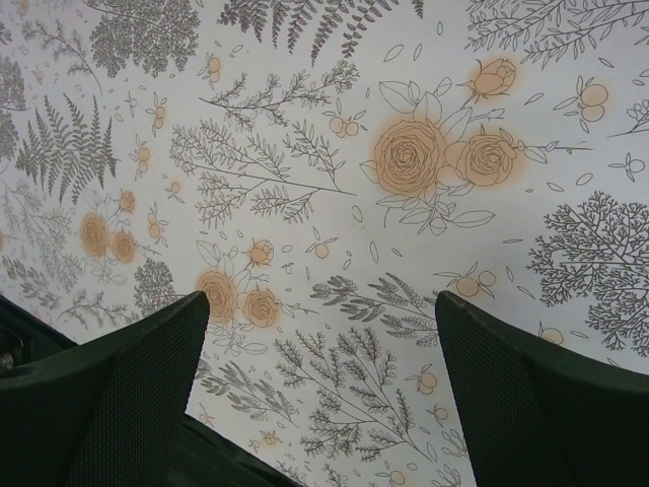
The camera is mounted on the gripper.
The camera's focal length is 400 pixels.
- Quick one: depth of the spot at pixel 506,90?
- 19.4 cm
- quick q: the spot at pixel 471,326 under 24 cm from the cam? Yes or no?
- Yes
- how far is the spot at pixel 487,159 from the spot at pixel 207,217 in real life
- 19.3 cm
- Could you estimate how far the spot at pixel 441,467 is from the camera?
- 23.1 cm
